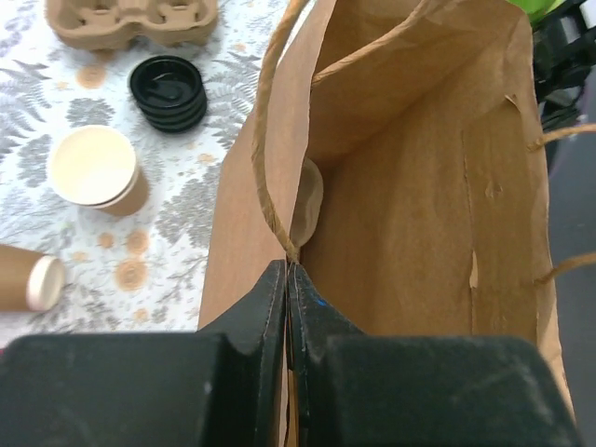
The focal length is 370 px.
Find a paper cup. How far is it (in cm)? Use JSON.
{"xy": [32, 275], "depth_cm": 38.8}
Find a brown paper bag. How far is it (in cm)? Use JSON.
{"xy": [406, 98], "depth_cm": 27.9}
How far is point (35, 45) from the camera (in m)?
0.514
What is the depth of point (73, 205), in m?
0.469
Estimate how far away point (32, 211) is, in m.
0.463
